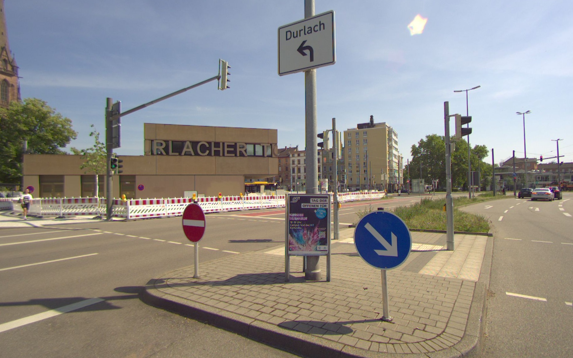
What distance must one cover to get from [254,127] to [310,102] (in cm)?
2761

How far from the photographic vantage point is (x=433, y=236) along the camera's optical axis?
8.76 metres

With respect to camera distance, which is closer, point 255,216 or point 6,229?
point 6,229

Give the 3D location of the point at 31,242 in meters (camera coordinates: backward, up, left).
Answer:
(-8.16, -1.60, 6.74)

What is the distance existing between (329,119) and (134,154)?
24.6m

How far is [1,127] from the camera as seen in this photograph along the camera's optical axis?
67.6 meters

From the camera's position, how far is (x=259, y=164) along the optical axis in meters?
31.7

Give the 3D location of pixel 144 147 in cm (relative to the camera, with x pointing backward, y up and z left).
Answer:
(-2852, 279, 1320)

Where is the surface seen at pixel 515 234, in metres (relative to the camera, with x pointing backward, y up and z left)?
(-9.25, -1.65, -7.06)

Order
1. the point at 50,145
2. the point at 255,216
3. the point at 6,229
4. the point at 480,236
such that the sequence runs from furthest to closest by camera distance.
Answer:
the point at 50,145
the point at 255,216
the point at 6,229
the point at 480,236

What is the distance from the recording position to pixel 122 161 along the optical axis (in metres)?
27.9

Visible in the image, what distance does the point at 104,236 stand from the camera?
8857 mm

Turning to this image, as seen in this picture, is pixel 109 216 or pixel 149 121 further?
pixel 149 121

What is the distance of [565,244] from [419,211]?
7696 millimetres

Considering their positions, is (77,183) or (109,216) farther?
(77,183)

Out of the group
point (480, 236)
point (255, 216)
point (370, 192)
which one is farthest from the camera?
point (370, 192)

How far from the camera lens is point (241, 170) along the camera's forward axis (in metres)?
31.2

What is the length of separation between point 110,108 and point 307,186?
51.8ft

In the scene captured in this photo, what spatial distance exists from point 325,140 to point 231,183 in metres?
22.7

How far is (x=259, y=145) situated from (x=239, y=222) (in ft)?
67.1

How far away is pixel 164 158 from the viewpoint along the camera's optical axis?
95.2 feet

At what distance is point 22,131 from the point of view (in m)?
62.2

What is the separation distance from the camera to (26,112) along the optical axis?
63.5 meters
